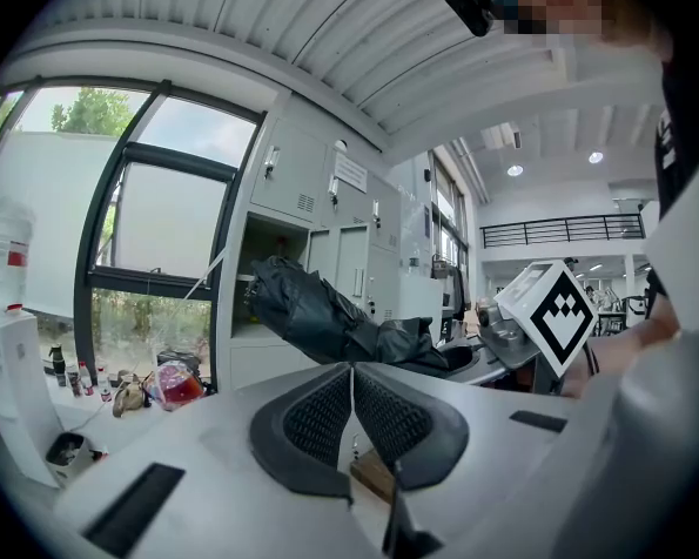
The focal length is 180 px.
Depth to the umbrella at (x=321, y=317), please. I need it in m. Return JSON.
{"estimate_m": 0.152}
Quick one: the spot at (x=368, y=328) nearer the lens than the spot at (x=443, y=153)? Return JSON.
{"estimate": true}
Which object, the spot at (x=296, y=184) or the spot at (x=233, y=173), has more distance to the camera? Return JSON.
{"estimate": "spot at (x=233, y=173)"}
Is the spot at (x=489, y=325) further back in the scene than the spot at (x=306, y=231)? Return JSON.
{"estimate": false}
